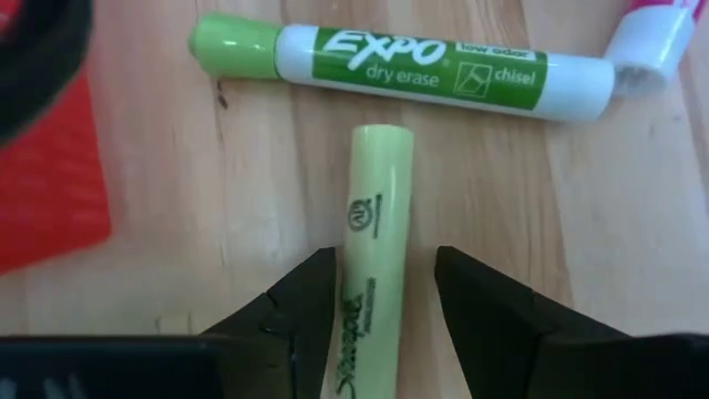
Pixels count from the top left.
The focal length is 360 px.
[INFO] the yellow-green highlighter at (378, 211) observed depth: 9.6 centimeters
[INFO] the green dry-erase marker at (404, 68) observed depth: 9.9 centimeters
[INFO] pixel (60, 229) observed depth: 11.5 centimeters
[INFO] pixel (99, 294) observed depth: 11.7 centimeters
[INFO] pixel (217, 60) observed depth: 10.7 centimeters
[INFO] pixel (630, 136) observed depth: 11.0 centimeters
